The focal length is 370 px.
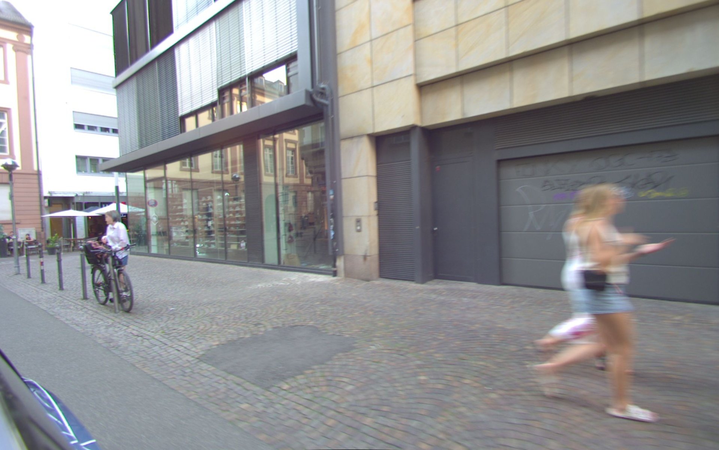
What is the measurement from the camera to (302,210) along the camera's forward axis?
39.3 feet

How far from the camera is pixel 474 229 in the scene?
7254 mm

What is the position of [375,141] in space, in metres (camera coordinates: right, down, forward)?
(0.46, -1.75, 8.21)

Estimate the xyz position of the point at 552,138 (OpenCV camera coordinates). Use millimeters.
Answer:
(3346, -1382, 6287)

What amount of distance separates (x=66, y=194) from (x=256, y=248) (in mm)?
21376

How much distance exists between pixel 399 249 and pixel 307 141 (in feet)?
12.9

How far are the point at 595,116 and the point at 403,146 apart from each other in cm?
340

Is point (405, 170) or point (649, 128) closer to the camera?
point (649, 128)

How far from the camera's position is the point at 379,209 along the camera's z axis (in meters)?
8.22

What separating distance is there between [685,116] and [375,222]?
5.31 meters

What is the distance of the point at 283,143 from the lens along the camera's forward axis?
1041 cm

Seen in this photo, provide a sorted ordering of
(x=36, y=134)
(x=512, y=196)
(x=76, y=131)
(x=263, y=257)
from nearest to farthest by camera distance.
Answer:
(x=512, y=196)
(x=263, y=257)
(x=36, y=134)
(x=76, y=131)

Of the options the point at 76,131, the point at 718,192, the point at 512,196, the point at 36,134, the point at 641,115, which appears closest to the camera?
the point at 718,192

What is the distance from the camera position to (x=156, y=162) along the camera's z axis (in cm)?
1482

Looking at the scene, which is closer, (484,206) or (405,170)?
(484,206)

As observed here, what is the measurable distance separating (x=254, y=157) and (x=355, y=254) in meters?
4.45

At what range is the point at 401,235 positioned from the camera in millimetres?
7908

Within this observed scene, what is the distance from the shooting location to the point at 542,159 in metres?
6.51

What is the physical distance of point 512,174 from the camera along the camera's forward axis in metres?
6.84

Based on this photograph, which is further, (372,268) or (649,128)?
(372,268)

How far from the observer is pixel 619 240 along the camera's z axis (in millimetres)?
2506

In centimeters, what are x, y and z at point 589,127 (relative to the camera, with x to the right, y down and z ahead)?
(374, -148, 592)

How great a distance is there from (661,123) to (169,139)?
47.0ft
